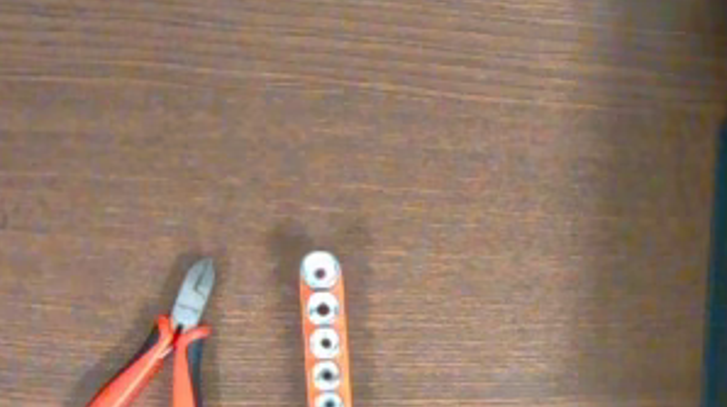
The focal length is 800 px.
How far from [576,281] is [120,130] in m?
0.217

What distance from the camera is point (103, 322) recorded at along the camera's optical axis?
346 mm

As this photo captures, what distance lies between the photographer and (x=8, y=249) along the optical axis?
0.354 metres

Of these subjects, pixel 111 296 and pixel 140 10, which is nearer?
pixel 111 296

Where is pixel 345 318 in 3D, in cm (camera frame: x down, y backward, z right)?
(5.0, -34.6, -0.7)

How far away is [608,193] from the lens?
1.185 feet

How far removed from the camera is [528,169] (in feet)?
1.193

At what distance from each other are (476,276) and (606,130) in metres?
0.095

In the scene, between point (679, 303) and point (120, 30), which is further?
point (120, 30)

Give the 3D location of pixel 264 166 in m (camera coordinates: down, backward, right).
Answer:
(-0.016, -0.364, -0.044)

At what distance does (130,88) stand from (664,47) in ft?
0.835

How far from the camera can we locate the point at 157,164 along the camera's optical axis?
364 millimetres

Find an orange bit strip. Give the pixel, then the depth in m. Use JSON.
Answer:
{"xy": [328, 398], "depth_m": 0.322}

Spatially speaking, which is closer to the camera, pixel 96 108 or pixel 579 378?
pixel 579 378

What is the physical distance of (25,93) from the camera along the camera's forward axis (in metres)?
0.372

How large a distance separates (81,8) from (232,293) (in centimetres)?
15.4

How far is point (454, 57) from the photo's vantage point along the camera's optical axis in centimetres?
37.7

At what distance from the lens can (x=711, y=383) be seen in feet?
1.094
